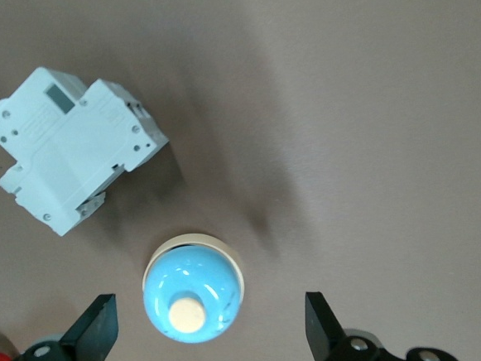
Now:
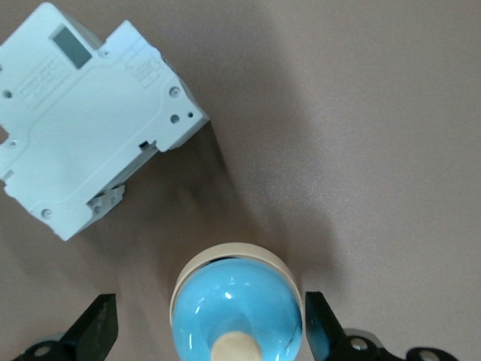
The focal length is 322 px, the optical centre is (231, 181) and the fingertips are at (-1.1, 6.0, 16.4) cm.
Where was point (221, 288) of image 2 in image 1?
[179, 267]
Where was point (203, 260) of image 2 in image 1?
[167, 247]
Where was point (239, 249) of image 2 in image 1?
[194, 239]
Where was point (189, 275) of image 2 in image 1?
[156, 258]
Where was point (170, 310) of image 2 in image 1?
[143, 283]
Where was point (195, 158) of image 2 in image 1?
[159, 169]
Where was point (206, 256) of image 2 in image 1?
[170, 244]
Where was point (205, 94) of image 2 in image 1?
[165, 121]
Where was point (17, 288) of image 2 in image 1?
[26, 271]
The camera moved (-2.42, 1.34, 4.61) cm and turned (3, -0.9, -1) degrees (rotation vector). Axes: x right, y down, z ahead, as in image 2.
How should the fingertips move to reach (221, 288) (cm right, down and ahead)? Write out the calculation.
In image 1: (179, 267)
Lens distortion: small
Without the rotation = (179, 267) rotated by (-3, 0.9, 1) degrees = (182, 284)
Parallax in x = 182 - 221 = -39 px
Pixels from centre = 182 - 231 = -49 px
Depth = (focal length * move right - pixels from centre * move ahead) / parallax = (322 * (-2.42) - (-49) * 4.61) / (-39) = (-779.24 - (-225.89)) / (-39) = -553.35 / (-39) = 14.2 cm
Right of the camera = (x - centre x) * depth / focal length = (221 - 231) * 14.2 / 322 = -0.4 cm
Down from the camera = (y - centre y) * depth / focal length = (288 - 181) * 14.2 / 322 = 4.7 cm
Offset = (right, down, depth) - fingertips = (-0.4, 4.7, 14.2) - (-1.1, 6.0, 16.4) = (0.7, -1.3, -2.2) cm
Between the fingers? maybe
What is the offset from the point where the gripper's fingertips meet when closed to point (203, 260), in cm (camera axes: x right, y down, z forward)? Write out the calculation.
In image 1: (167, 247)
Lens distortion: small
Without the rotation = (167, 247) rotated by (-3, 0.9, 1) degrees = (170, 263)
Parallax in x = 170 - 203 = -33 px
Pixels from centre = 170 - 231 = -61 px
Depth = (focal length * move right - pixels from centre * move ahead) / parallax = (322 * (-2.42) - (-61) * 4.61) / (-33) = (-779.24 - (-281.21)) / (-33) = -498.03 / (-33) = 15.1 cm
Right of the camera = (x - centre x) * depth / focal length = (203 - 231) * 15.1 / 322 = -1.3 cm
Down from the camera = (y - centre y) * depth / focal length = (260 - 181) * 15.1 / 322 = 3.7 cm
Offset = (right, down, depth) - fingertips = (-1.3, 3.7, 15.1) - (-1.1, 6.0, 16.4) = (-0.2, -2.3, -1.3) cm
Between the fingers? no
